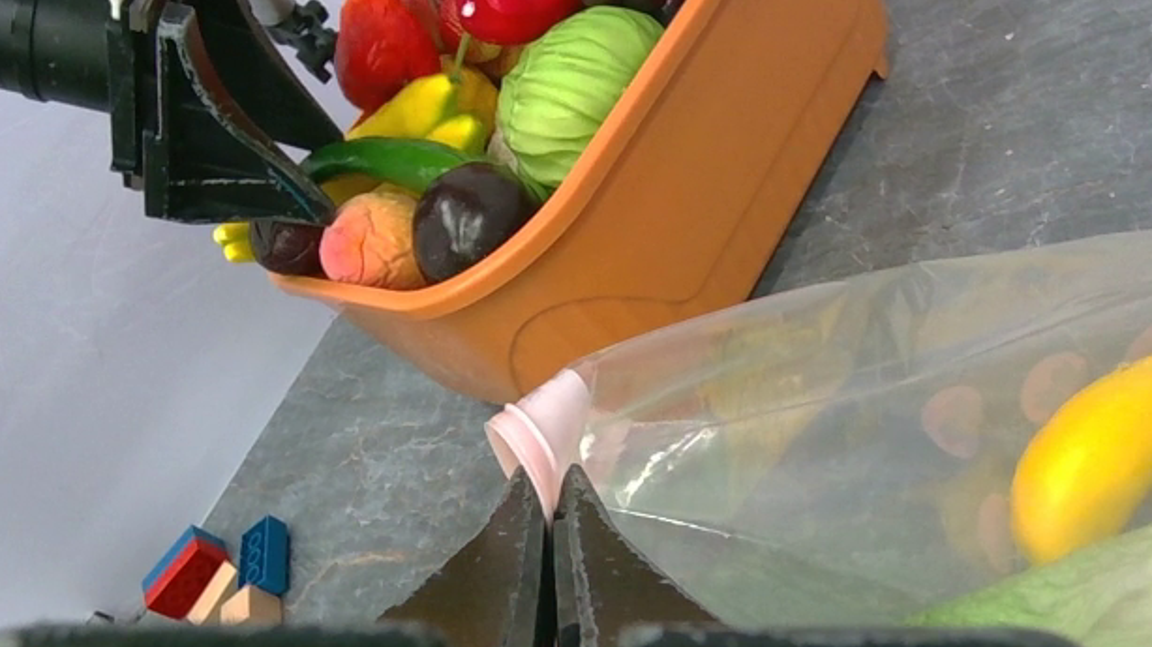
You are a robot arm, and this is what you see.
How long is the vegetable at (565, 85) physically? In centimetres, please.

Probably 8.1 cm.

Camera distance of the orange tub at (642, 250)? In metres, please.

The camera is 0.376 m from the orange tub at (642, 250).

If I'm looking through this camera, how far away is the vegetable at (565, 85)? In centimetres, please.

The depth is 35.5 cm.

